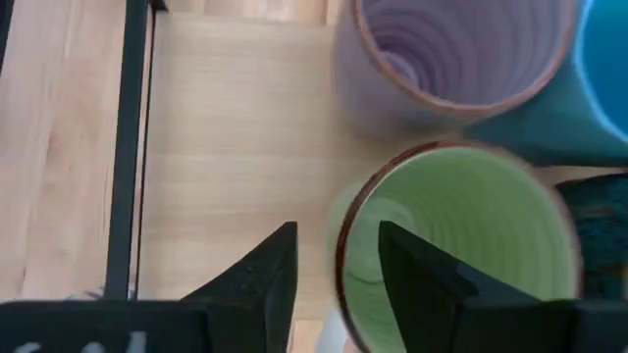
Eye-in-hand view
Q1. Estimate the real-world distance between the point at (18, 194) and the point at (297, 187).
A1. 12 inches

